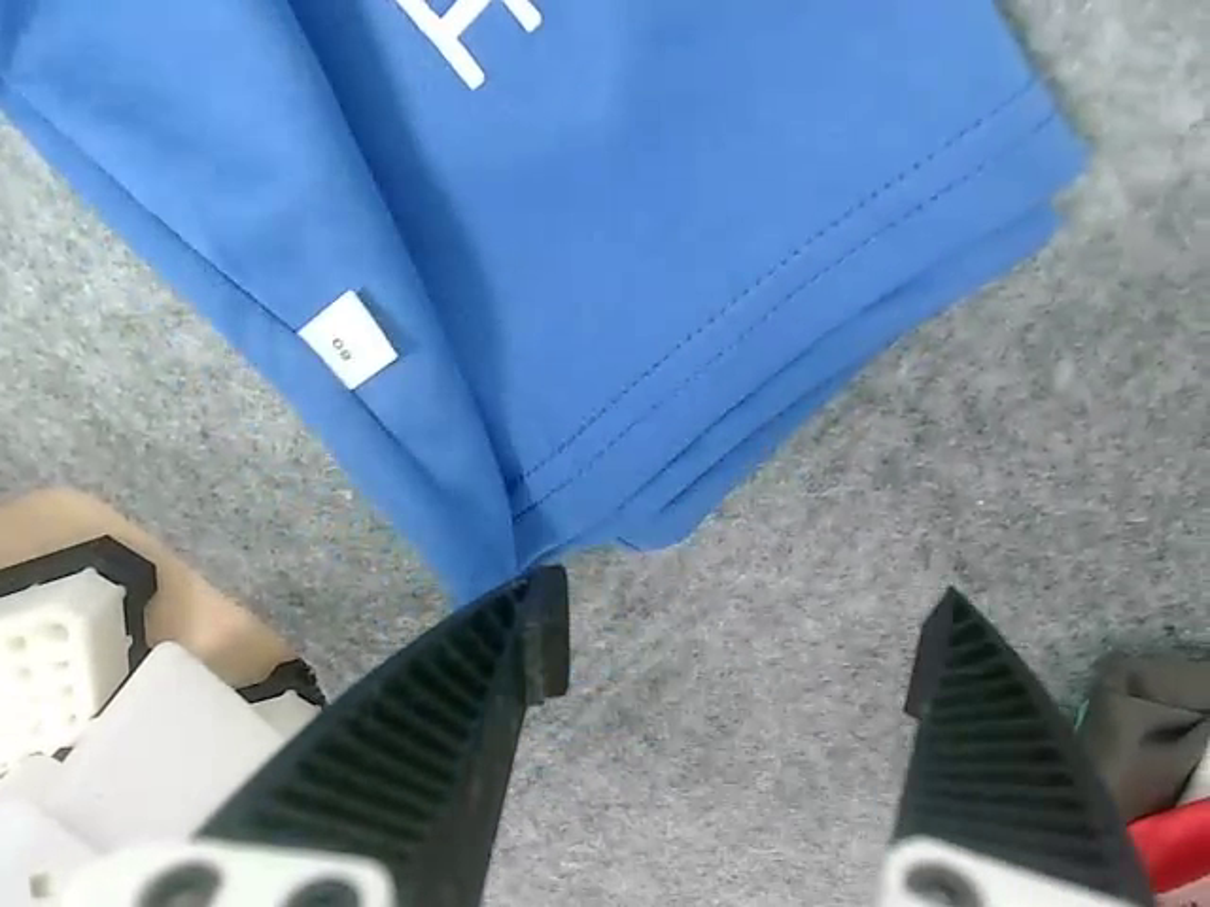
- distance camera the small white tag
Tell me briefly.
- From where the picture was taken, the small white tag is about 6.9 inches away.
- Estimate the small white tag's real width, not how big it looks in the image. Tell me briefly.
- From the image, the width of the small white tag is estimated at 0.6 inches.
